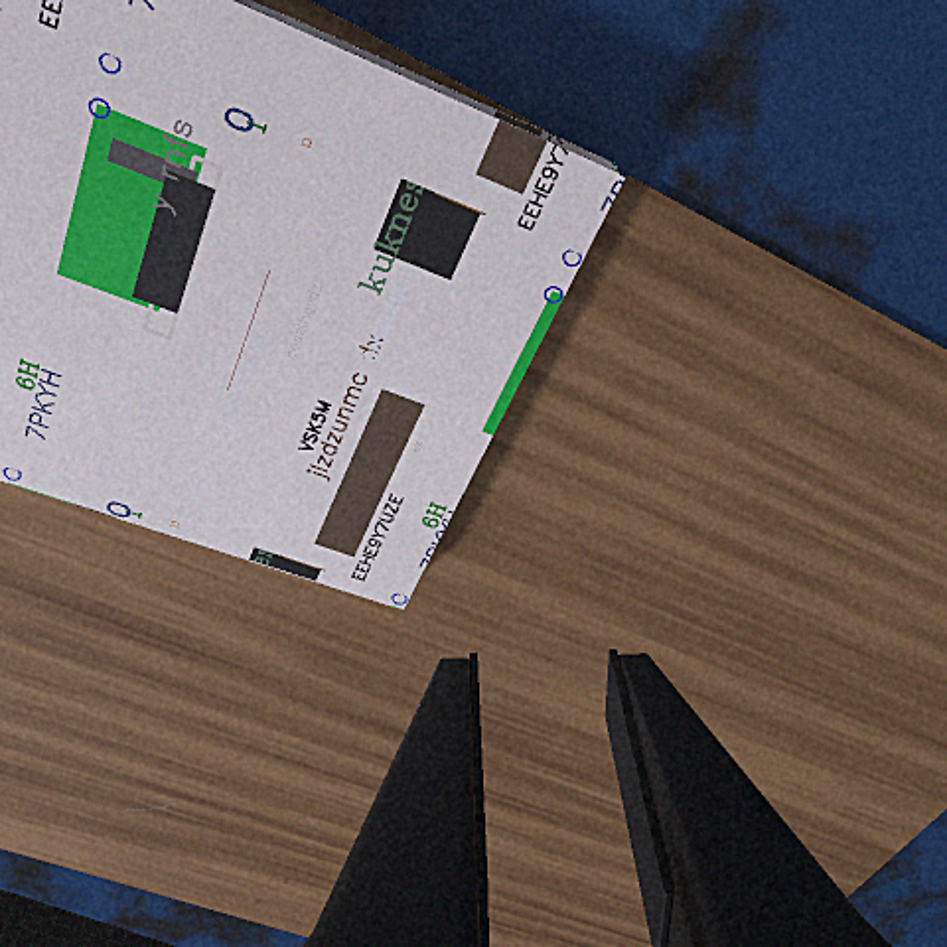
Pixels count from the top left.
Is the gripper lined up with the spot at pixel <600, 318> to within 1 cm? no
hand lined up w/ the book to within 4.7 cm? no
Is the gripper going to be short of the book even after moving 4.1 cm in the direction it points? yes
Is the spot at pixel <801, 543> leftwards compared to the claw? no
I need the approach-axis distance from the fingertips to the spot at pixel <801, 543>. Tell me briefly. Looks like 11.5 cm.
